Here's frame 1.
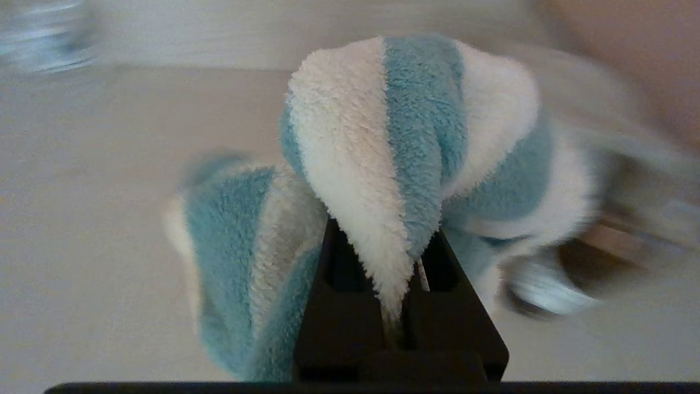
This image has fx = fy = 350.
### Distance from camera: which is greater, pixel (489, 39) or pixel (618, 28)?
pixel (489, 39)

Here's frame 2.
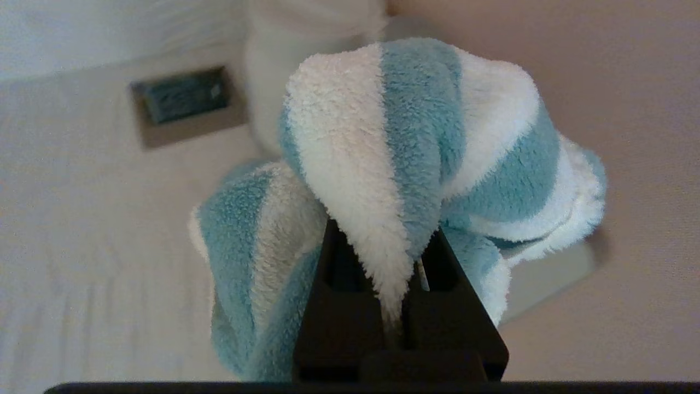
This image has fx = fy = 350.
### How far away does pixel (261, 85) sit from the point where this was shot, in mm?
290

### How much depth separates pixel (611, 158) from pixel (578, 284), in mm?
48

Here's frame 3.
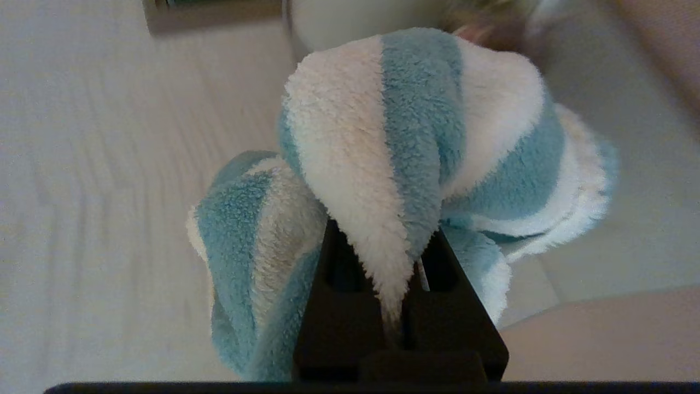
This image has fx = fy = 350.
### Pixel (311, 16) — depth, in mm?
238

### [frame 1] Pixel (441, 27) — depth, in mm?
451

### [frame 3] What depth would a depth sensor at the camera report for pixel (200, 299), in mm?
259

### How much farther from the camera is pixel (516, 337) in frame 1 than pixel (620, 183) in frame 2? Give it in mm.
134

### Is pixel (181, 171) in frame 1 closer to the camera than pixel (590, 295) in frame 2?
no

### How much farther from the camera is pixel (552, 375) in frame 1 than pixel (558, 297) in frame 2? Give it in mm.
49

